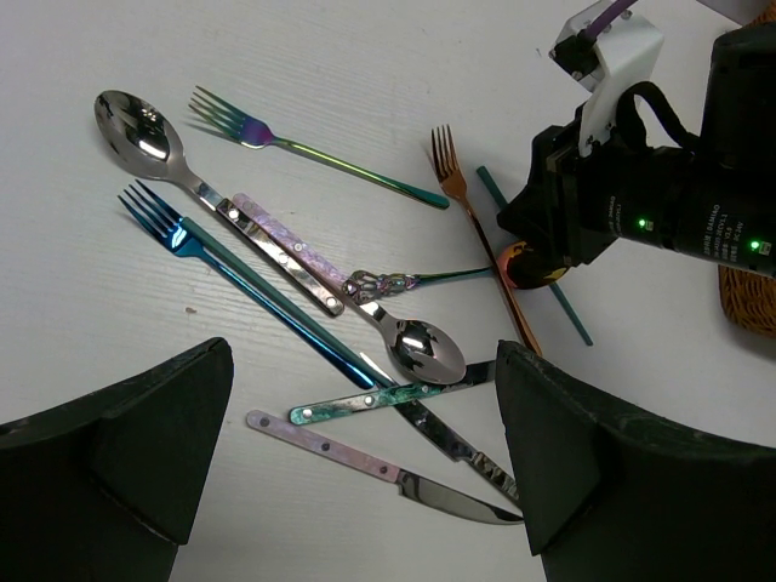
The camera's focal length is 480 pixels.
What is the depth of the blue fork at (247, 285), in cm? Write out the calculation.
True size ≈ 21.3 cm
Edge pixels: (123, 193), (375, 381)
Size in pixels = sqrt((375 - 123)^2 + (381 - 193)^2) = 314 px
Distance from the camera = focal length * true size / size in pixels = 480 * 21.3 / 314 = 32.6 cm
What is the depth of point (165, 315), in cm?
31.5
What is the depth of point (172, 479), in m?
0.107
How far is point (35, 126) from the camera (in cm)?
30.7
